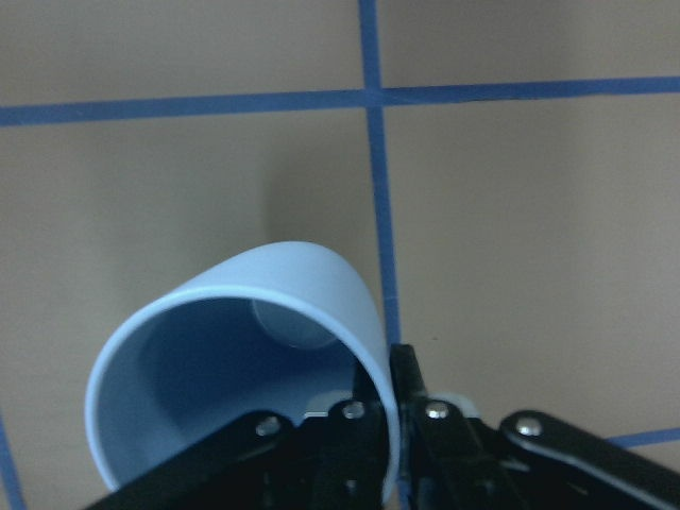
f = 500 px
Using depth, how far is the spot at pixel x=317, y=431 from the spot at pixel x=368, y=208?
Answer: 19.5 cm.
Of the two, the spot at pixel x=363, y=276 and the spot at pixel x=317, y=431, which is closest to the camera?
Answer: The spot at pixel x=317, y=431.
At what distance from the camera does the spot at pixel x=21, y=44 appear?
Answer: 23.6 cm.
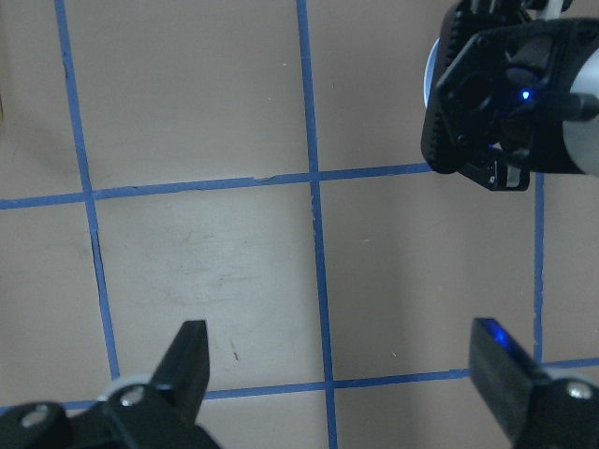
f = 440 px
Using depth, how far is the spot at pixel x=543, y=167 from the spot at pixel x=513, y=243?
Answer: 28.3 cm.
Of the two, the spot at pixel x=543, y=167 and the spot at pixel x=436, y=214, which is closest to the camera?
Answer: The spot at pixel x=543, y=167.
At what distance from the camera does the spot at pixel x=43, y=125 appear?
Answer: 44.8 cm.
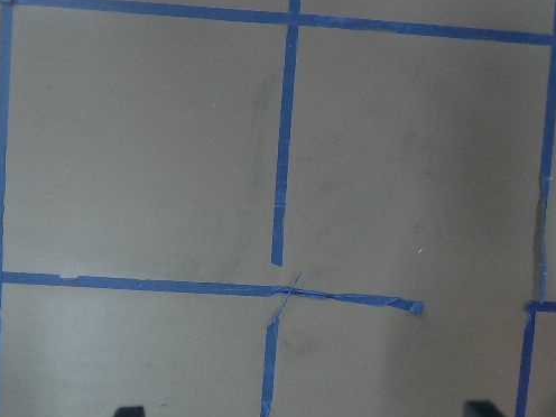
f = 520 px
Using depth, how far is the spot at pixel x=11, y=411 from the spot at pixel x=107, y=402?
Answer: 8.4 cm.
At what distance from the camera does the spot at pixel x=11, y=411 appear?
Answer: 44.8 cm.
